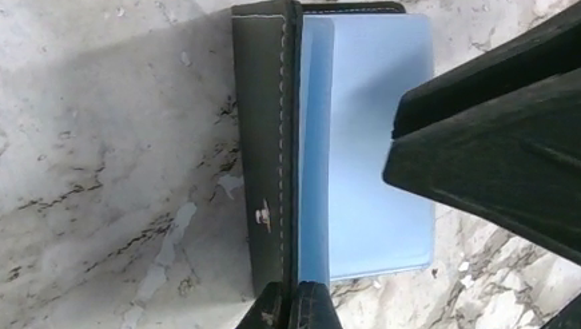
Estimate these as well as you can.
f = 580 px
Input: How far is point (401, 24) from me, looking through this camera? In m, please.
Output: 0.19 meters
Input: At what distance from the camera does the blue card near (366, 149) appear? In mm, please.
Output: 188 millimeters
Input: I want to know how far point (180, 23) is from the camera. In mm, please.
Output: 182 millimeters
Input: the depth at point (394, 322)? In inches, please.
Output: 11 inches
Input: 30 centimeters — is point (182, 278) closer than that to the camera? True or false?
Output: True
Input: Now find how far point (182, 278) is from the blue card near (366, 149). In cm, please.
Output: 8 centimeters
